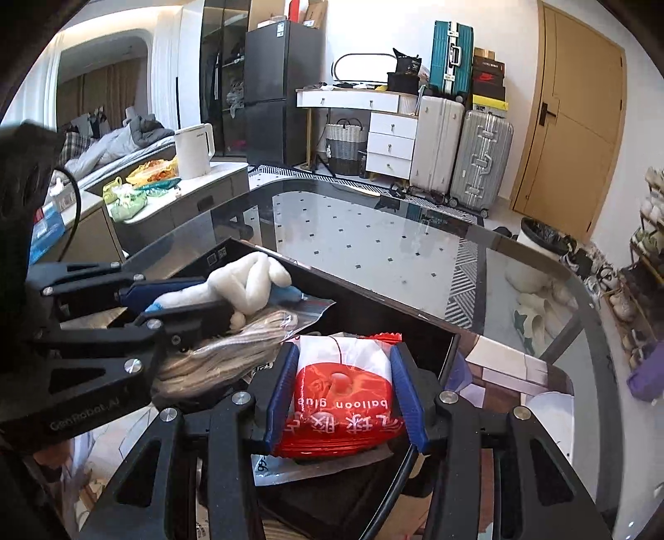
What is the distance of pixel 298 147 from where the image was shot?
6.658 feet

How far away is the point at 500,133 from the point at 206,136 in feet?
5.40

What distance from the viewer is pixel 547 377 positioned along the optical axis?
0.18 m

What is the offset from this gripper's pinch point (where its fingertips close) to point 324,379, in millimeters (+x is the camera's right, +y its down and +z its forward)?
(-10, 2, -27)

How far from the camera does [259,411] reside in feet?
0.24

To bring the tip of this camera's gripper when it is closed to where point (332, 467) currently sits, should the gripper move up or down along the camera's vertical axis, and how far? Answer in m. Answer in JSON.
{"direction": "down", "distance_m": 0.051}

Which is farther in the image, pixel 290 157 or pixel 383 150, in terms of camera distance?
pixel 290 157

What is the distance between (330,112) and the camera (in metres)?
1.92

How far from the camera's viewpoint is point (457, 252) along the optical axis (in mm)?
362

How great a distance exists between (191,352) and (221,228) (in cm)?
31.1

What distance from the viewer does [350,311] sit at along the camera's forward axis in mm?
154

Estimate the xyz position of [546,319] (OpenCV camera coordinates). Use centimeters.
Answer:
(26.5, 4.2, 25.5)

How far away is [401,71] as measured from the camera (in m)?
1.26

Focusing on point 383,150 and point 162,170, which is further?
point 383,150

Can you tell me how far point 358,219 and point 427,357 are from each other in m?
0.31

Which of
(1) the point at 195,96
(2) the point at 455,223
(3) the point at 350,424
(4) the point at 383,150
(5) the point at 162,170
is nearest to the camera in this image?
(3) the point at 350,424

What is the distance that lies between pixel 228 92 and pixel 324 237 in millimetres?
2672

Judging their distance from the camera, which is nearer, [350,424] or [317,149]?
[350,424]

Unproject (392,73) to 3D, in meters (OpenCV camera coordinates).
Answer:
(0.332, -1.490, 1.288)

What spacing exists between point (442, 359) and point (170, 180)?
3.813 feet

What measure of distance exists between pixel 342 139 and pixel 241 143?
1.12 m

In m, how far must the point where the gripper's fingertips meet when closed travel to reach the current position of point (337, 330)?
0.04

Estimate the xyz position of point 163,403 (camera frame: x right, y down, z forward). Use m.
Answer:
(-0.084, 0.054, 0.087)

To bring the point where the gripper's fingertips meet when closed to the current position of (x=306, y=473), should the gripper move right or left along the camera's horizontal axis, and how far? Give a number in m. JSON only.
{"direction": "left", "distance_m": 0.019}

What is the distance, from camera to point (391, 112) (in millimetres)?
1456

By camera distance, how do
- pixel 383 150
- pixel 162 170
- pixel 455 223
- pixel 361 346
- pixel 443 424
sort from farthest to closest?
pixel 383 150 > pixel 162 170 > pixel 455 223 > pixel 361 346 > pixel 443 424

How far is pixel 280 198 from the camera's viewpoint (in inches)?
18.90
